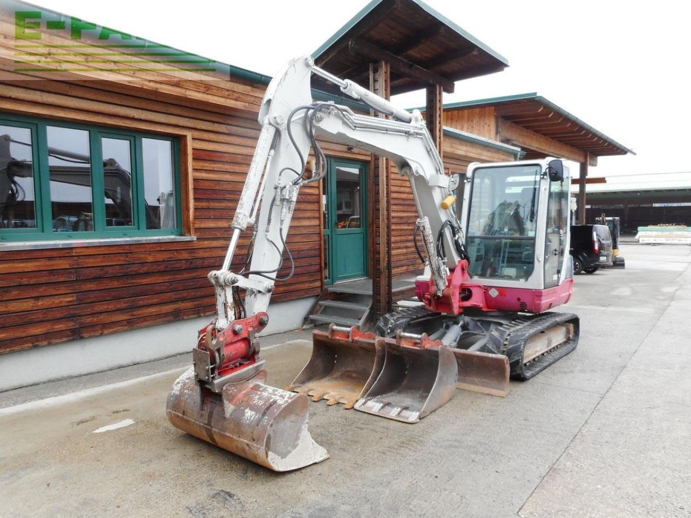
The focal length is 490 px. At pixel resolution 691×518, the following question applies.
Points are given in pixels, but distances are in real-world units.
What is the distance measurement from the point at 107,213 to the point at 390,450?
4025 millimetres

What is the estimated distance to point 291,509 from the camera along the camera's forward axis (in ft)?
9.01

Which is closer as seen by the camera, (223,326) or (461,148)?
(223,326)

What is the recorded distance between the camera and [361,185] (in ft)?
28.8

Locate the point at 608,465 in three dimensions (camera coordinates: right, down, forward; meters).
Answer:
(1.71, 1.34, 3.20)

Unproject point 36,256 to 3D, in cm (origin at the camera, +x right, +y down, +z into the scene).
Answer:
(-301, -2, 480)

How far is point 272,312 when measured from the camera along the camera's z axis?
702 centimetres

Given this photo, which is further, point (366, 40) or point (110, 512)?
point (366, 40)

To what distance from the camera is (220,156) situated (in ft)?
20.8

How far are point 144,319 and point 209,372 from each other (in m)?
2.94

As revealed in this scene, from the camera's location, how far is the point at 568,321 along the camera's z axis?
622 centimetres

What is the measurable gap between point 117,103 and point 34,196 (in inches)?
51.2

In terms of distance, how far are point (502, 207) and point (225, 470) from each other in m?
4.31

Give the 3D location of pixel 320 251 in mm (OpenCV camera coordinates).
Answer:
(-381, -113, 7656)

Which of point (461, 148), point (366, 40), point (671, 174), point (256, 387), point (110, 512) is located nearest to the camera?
point (110, 512)

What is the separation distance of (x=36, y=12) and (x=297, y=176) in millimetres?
2954

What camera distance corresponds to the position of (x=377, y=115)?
7188 mm

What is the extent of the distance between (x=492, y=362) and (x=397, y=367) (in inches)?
34.3

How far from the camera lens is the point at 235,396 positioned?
320cm

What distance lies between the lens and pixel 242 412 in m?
3.13

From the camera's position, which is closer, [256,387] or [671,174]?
[256,387]

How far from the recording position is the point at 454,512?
2703 millimetres

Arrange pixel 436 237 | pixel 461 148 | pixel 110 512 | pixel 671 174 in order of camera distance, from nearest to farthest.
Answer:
pixel 110 512 → pixel 436 237 → pixel 461 148 → pixel 671 174
